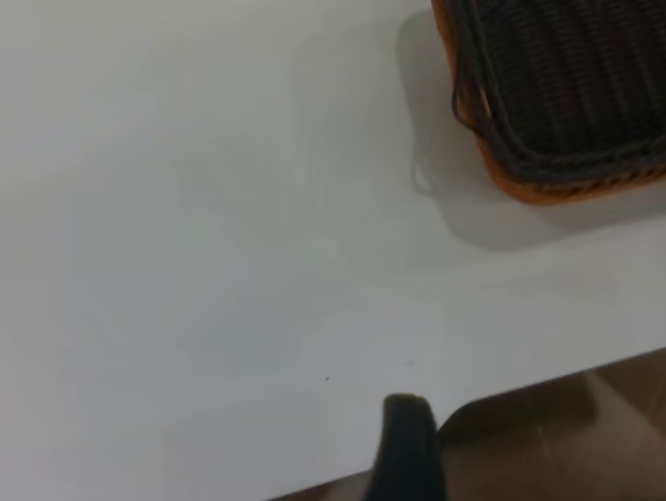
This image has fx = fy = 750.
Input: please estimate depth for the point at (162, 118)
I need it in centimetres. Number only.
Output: 58.0
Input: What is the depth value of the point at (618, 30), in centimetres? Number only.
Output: 55.9
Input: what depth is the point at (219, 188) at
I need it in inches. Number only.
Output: 22.2
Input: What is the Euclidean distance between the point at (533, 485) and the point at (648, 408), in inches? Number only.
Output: 8.9
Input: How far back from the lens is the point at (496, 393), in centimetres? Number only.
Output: 51.9
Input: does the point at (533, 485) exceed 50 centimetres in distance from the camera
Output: Yes
